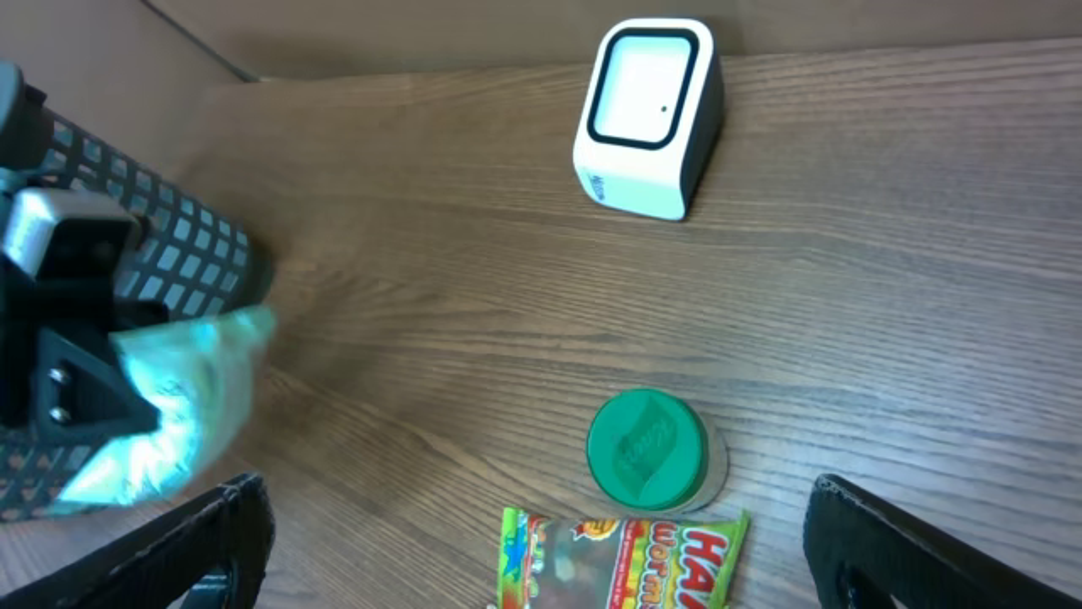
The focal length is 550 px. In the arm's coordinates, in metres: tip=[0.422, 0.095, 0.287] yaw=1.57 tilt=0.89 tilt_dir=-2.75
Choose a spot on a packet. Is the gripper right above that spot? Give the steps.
Packet: at (629, 564)
Spot straight below the gripper: (739, 513)
Error right in the picture: about -0.060 m
Error up in the picture: about -0.028 m
Picture right, in the arm's axes = (cos(yaw), sin(yaw)) = (cos(1.57), sin(1.57)) = (0.001, 1.000)
Picture up, in the arm's axes = (-sin(yaw), cos(yaw)) = (-1.000, 0.001)
Move = error right * picture right + error up * picture up = -0.060 * (0.001, 1.000) + (-0.028) * (-1.000, 0.001) = (0.028, -0.060) m
New position = tip + move = (0.422, 0.095) + (0.028, -0.060) = (0.450, 0.035) m
Length of the move = sqrt(0.028^2 + (-0.060)^2) = 0.066 m
Lined up (within 0.02 m)? 0.066 >= 0.02, so no
